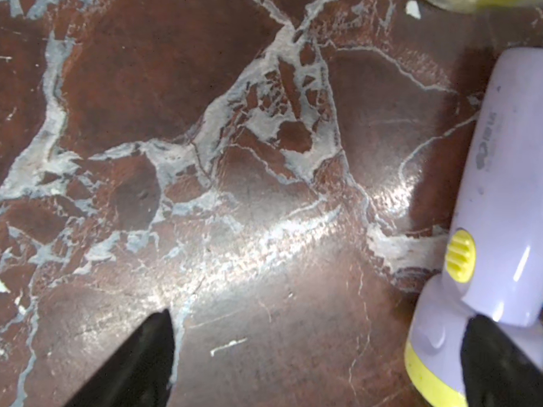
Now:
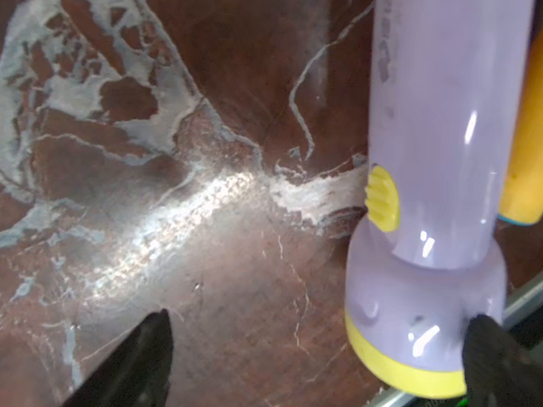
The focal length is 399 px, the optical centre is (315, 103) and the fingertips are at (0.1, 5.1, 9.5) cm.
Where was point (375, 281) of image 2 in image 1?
[444, 318]
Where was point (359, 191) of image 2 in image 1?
[431, 257]
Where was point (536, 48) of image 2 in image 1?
out of view
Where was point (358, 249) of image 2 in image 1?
[430, 295]
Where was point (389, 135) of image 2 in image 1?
[477, 207]
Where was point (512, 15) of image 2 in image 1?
out of view
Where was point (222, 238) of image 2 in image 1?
[321, 260]
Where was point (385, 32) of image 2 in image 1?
[486, 136]
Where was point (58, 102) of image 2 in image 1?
[252, 125]
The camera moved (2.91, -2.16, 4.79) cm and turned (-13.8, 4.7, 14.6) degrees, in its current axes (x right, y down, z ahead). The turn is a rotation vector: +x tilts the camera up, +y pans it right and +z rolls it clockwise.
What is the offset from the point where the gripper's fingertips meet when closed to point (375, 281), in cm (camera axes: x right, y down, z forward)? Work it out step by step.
In image 1: (444, 318)
Lens distortion: small
Corrected for the turn = (444, 318) rotated by (13.8, -4.7, -14.6) degrees = (433, 173)
Disparity in y = 173 - 281 = -108 px
Pixels from centre = 173 - 103 = 70 px
Depth = (focal length * move down - pixels from centre * move ahead) / disparity = (399 * (-2.16) - 70 * 4.79) / (-108) = (-861.84 - 335.3) / (-108) = -1197.14 / (-108) = 11.1 cm
Right of the camera ≈ 1.7 cm
Down from the camera ≈ 4.6 cm
Offset = (right, down, depth) - fingertips = (1.7, 4.6, 11.1) - (0.1, 5.1, 9.5) = (1.6, -0.5, 1.6) cm
Between the fingers? no
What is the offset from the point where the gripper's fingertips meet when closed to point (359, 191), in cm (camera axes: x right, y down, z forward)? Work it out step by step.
In image 1: (431, 257)
Lens distortion: small, but non-square pixels can throw off triangulation
Depth by eye ≈ 13.5 cm
Right of the camera ≈ 1.5 cm
Down from the camera ≈ 2.8 cm
Offset = (right, down, depth) - fingertips = (1.5, 2.8, 13.5) - (0.1, 5.1, 9.5) = (1.4, -2.3, 4.0) cm
Between the fingers? no
